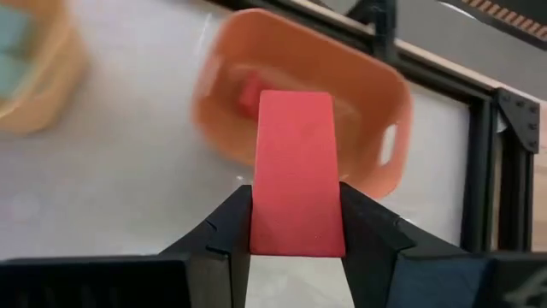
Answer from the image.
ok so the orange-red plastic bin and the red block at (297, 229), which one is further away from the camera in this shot The orange-red plastic bin.
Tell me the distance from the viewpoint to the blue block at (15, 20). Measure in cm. ~19.2 centimeters.
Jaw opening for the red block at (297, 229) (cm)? ~2.9 centimeters.
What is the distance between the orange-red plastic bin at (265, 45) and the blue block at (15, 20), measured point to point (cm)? ~17.5 centimeters.
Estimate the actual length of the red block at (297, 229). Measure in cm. ~5.9 centimeters.
